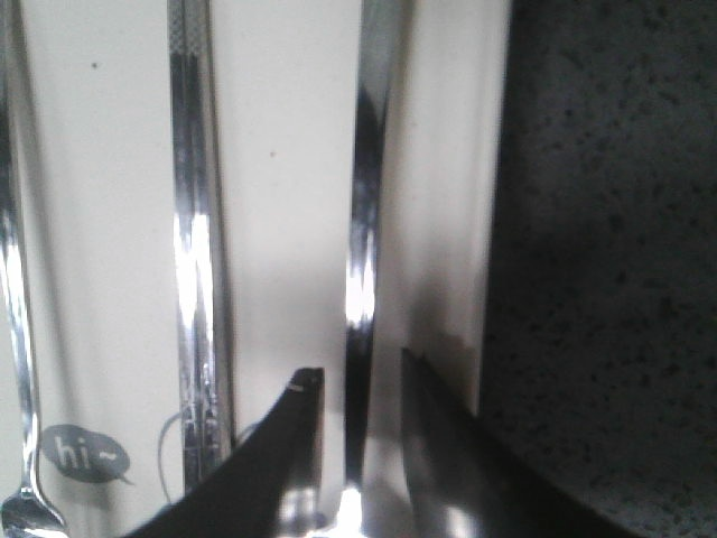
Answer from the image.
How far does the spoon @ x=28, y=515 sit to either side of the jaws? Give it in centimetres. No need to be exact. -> left 10
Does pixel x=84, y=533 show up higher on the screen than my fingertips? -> no
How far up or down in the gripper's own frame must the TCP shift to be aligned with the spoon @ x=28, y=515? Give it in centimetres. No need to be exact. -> down 6
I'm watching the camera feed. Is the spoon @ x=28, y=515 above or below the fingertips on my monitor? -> below
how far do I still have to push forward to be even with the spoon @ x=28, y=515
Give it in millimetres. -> 31
